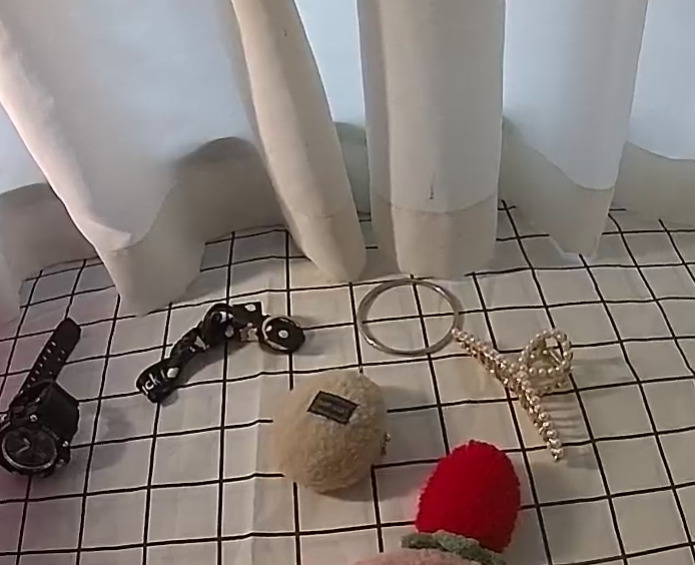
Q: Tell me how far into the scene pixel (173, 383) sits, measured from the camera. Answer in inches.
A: Close to 16.3 inches.
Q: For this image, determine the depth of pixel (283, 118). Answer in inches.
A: It's roughly 14.6 inches from the lens.
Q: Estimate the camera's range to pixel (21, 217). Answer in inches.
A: It's about 19.5 inches away.
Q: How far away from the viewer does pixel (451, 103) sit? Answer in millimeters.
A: It's about 363 millimeters away.
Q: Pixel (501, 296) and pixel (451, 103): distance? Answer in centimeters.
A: Around 15.8 centimeters, point to point.
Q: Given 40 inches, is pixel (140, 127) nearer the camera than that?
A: Yes
